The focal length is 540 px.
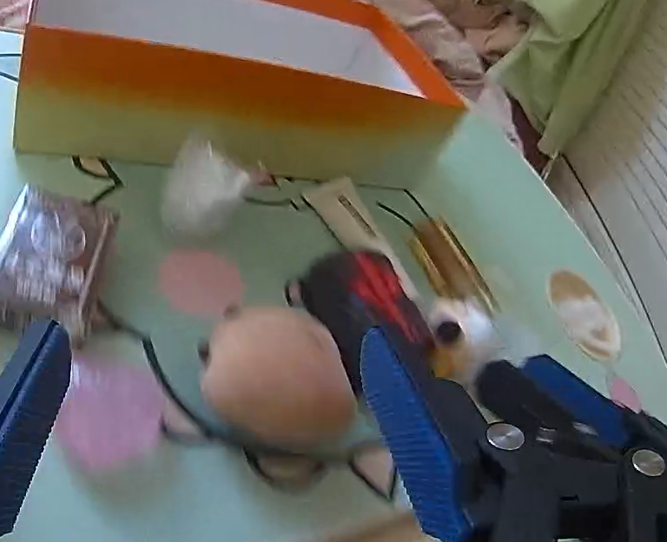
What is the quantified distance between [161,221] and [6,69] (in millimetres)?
135

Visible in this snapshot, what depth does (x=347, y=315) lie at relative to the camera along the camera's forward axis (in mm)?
213

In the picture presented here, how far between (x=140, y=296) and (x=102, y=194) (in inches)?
2.24

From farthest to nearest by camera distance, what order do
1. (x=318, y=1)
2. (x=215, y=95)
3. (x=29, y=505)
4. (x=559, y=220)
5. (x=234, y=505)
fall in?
(x=559, y=220) → (x=318, y=1) → (x=215, y=95) → (x=234, y=505) → (x=29, y=505)

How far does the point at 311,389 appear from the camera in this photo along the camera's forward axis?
173 mm

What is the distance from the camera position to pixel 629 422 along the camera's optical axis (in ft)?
0.647

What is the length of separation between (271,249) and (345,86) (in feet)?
0.282

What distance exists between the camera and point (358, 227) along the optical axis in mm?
268

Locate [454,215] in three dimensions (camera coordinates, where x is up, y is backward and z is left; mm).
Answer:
(34, -348, -81)

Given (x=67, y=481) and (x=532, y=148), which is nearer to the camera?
(x=67, y=481)

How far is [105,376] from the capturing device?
6.24 inches

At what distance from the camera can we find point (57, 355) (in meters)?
0.098

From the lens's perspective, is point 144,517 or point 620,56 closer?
point 144,517

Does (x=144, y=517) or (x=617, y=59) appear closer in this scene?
(x=144, y=517)

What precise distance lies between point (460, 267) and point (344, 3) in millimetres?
202

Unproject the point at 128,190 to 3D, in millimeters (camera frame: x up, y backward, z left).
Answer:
(36, -230, 94)

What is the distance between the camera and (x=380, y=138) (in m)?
0.285

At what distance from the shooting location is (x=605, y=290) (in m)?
0.393

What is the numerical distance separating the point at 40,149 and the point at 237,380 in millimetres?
145

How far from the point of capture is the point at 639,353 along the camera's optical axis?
1.180 ft

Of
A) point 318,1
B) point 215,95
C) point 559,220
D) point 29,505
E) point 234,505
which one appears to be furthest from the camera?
point 559,220

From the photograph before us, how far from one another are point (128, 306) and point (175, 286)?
23 millimetres

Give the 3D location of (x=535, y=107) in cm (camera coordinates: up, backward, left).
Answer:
(26.7, -86.1, -36.5)
